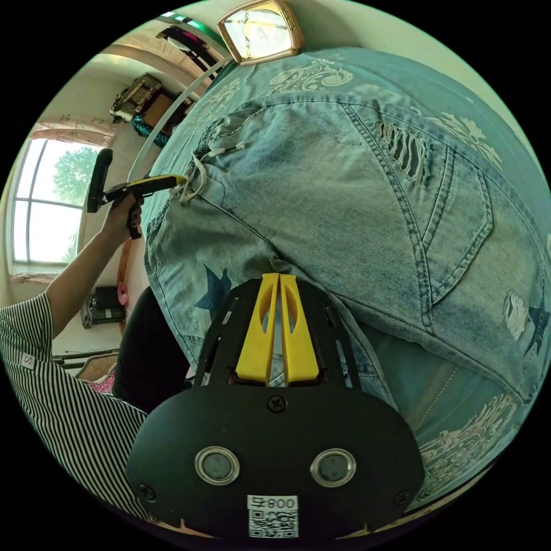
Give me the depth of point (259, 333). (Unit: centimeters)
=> Close to 7.4 cm.
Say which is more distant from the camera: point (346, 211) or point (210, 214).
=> That's point (210, 214).
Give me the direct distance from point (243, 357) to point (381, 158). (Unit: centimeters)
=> 23.1 cm or so.
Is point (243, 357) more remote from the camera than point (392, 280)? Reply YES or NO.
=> NO
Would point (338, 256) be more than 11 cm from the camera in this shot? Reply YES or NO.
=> YES
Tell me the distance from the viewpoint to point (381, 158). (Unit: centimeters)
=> Roughly 13.1 cm from the viewpoint.
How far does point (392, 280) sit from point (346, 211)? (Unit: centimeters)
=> 8.5 cm
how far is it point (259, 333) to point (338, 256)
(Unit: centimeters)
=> approx 12.1 cm
